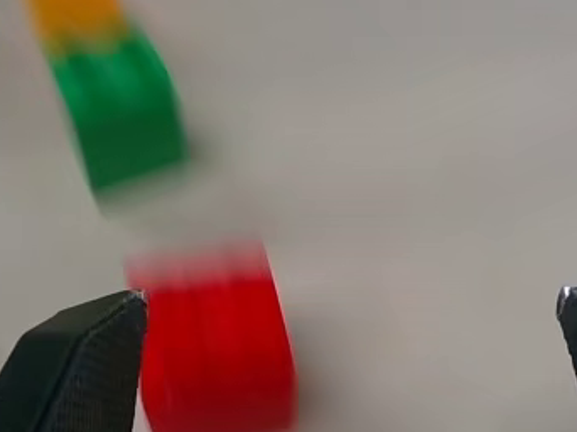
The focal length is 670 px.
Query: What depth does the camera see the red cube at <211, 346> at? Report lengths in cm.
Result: Looks like 12.2 cm.
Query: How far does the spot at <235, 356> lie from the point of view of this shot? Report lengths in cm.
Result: It's about 12.1 cm away.
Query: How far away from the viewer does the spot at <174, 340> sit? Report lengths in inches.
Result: Around 4.8 in.
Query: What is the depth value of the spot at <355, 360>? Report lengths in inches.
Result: The spot at <355, 360> sits about 6.1 in away.
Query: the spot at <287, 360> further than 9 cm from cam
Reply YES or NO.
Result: YES.
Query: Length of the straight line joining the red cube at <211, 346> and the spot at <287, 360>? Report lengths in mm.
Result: Around 14 mm, point to point.
